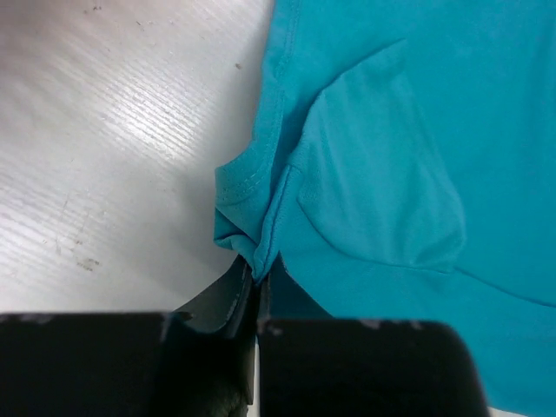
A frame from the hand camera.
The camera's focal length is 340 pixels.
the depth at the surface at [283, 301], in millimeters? 85
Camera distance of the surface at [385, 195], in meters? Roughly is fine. 0.22
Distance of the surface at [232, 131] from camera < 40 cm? yes
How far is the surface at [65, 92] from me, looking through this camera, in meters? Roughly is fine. 0.16
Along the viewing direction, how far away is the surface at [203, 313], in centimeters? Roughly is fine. 8
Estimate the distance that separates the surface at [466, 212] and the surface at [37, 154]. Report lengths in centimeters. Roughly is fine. 27
